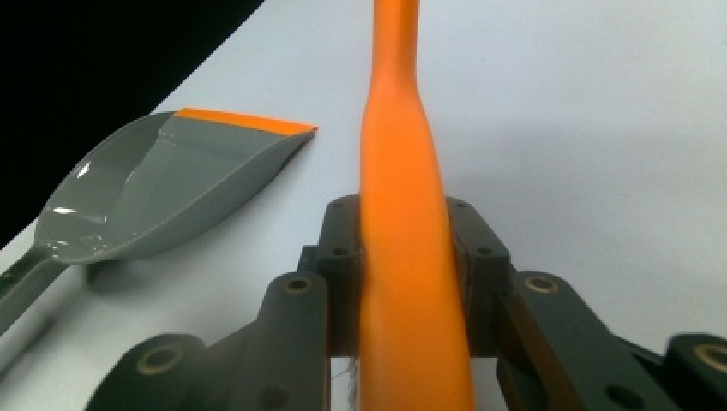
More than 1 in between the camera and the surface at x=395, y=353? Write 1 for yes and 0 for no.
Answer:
1
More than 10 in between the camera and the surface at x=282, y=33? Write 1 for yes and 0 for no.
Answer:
1
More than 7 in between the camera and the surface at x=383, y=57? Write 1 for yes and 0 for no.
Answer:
0
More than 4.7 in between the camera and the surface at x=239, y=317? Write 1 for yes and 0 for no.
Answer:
1
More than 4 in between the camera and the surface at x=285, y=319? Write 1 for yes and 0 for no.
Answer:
0
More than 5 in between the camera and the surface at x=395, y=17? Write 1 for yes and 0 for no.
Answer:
0
